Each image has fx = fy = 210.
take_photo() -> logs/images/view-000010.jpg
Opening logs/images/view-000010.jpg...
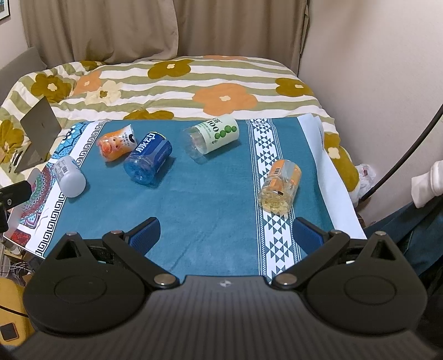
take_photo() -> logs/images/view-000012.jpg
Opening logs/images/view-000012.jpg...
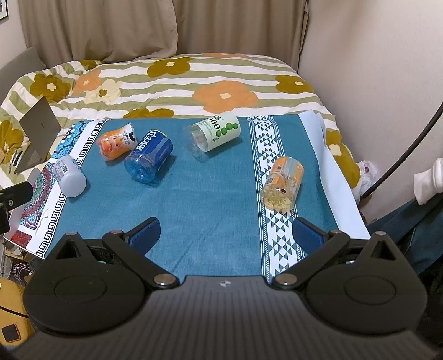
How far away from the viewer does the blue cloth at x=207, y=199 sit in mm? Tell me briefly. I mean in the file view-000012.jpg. It's about 357mm away.
